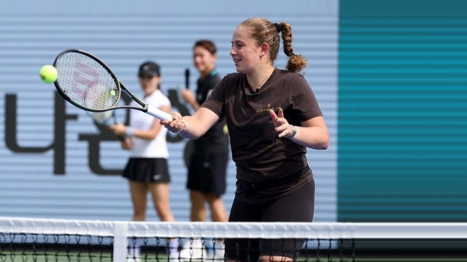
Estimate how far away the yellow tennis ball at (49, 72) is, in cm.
749.2
